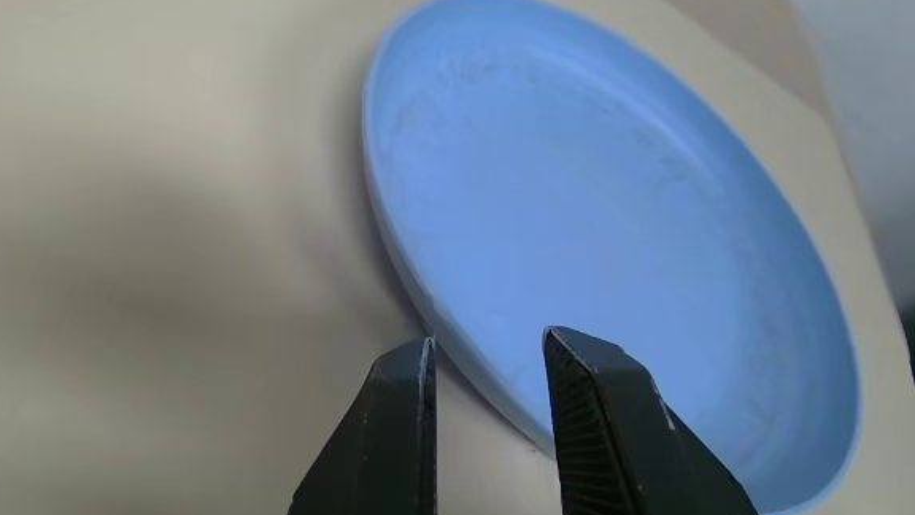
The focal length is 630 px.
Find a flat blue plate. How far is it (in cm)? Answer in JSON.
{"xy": [625, 245], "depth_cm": 22.8}
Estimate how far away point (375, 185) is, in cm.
16.2
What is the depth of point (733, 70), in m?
0.380
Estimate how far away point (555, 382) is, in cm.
9.2
